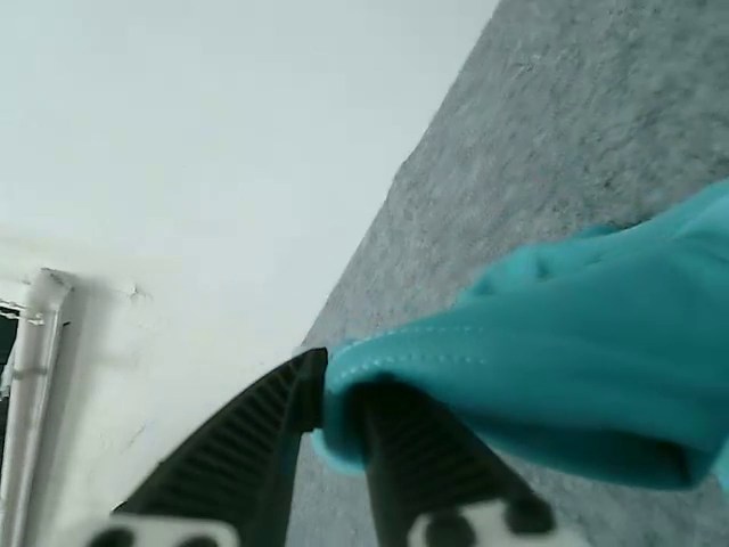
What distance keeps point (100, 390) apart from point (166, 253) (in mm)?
250

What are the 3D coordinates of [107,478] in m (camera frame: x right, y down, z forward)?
(-0.384, 0.306, 0.776)

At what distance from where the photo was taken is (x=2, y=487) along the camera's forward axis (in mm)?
719

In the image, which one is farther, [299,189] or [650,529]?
[299,189]

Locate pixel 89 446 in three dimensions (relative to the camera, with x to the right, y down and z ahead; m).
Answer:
(-0.385, 0.241, 0.725)

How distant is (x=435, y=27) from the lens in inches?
15.63

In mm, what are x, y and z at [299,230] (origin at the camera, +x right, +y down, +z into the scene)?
(-63, -44, 506)

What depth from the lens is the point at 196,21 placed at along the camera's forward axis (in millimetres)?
387

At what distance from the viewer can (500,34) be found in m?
0.37

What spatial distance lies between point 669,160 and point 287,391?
183 mm

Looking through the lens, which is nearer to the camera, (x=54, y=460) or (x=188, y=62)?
(x=188, y=62)

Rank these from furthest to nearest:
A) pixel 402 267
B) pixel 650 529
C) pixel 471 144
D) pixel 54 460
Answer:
pixel 54 460 > pixel 402 267 > pixel 471 144 > pixel 650 529

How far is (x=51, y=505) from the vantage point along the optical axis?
82.2cm

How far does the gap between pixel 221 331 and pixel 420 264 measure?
0.31 meters

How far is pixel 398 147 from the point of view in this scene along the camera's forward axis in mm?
455

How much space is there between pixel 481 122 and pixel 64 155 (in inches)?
14.15

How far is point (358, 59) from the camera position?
409mm

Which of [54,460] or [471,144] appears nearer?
[471,144]

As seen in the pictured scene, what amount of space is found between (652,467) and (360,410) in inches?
3.06

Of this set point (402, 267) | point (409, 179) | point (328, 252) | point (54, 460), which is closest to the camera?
point (402, 267)

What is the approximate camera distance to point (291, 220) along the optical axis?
499 mm

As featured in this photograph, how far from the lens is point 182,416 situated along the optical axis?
692mm

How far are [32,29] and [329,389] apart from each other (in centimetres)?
42.1
